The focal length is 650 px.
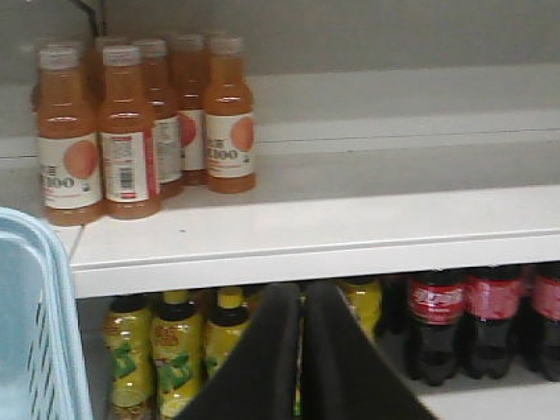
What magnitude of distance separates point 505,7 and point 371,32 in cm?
20.7

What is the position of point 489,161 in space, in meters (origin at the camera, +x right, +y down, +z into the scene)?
(0.307, -0.071, 0.950)

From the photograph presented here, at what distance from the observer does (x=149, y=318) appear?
83.3 cm

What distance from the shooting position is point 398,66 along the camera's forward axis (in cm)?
97.9

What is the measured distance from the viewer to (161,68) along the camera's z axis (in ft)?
2.580

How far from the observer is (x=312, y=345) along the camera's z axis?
0.315 ft

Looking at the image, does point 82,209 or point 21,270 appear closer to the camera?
point 21,270

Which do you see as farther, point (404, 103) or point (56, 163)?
point (404, 103)

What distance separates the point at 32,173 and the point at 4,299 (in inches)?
20.68

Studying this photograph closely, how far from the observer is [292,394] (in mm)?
84

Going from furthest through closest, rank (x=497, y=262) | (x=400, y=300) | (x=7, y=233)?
(x=400, y=300)
(x=497, y=262)
(x=7, y=233)

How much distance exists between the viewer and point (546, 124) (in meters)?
1.037

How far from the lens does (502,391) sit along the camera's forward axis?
935 millimetres

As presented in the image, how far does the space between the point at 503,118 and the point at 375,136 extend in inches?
8.24

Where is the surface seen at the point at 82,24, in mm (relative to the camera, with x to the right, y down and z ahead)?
(-273, -257, 904)

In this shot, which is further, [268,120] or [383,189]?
[268,120]

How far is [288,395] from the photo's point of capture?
0.270 ft

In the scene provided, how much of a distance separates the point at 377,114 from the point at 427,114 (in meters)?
0.081

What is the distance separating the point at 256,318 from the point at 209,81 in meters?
0.764

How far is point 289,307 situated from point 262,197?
2.384ft

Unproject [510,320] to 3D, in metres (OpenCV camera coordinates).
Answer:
(0.322, 0.155, 0.920)

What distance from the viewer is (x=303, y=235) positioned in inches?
28.49

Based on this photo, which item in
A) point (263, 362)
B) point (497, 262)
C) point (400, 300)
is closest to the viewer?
point (263, 362)
